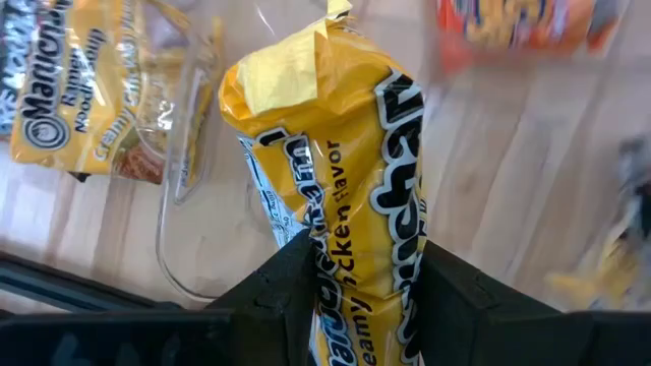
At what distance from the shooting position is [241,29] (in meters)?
0.259

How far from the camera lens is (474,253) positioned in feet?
0.895

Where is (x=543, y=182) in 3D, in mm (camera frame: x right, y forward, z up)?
(172, 262, 3)

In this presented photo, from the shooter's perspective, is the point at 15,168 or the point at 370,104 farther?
the point at 15,168

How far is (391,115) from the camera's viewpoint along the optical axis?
0.074m

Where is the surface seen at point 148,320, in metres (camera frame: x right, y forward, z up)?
(-0.020, 0.035, -0.015)

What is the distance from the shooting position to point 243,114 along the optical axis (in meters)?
0.079

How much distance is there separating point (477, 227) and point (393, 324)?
0.211 meters

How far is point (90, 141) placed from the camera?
0.732 ft

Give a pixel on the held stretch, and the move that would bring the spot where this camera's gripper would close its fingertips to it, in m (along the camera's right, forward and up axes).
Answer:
(361, 306), offset (-0.001, -0.024, -0.012)

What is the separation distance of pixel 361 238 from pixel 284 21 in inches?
9.01

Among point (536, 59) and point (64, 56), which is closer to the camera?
point (64, 56)

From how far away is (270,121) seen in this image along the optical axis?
0.254 feet

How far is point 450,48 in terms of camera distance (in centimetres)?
22.4

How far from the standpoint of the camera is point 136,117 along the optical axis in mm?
225

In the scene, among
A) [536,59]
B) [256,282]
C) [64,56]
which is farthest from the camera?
[536,59]

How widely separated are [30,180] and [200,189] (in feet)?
0.507

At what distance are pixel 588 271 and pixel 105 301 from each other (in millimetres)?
412

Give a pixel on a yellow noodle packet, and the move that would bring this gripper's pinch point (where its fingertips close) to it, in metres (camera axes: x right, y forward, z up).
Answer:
(346, 193), offset (-0.006, -0.031, 0.017)
